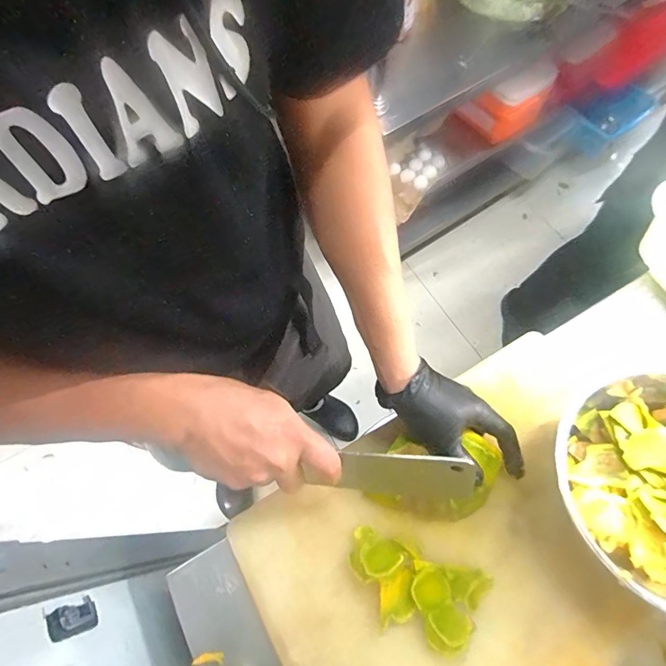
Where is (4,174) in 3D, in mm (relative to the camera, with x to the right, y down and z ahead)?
(-151, -73, 188)

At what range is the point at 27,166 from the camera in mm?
189

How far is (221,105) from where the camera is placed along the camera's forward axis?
0.221 m

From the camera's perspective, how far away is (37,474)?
0.466 meters

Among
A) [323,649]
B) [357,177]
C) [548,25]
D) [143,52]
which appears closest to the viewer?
[143,52]

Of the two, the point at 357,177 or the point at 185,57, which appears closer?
the point at 185,57

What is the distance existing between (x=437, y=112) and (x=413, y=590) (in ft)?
4.292

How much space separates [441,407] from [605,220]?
3.545 feet

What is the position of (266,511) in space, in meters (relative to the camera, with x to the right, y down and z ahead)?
(-0.073, 0.196, 0.450)

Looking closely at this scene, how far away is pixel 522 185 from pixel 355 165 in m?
1.702

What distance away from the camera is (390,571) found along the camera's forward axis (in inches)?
15.95

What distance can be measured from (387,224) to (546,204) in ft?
5.485

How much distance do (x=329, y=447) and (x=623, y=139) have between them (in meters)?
2.414

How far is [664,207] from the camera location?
1026 mm

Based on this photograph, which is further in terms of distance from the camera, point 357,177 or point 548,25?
point 548,25

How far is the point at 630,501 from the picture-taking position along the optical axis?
0.394m

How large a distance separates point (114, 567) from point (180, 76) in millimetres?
526

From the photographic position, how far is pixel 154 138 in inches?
8.20

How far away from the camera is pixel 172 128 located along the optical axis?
0.209 meters

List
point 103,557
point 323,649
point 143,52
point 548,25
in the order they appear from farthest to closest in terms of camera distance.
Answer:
point 548,25, point 103,557, point 323,649, point 143,52

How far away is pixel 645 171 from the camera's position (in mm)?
1009

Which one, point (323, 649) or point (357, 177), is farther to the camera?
point (323, 649)

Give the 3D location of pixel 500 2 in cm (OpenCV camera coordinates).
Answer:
(42.2, -83.0, 102.9)
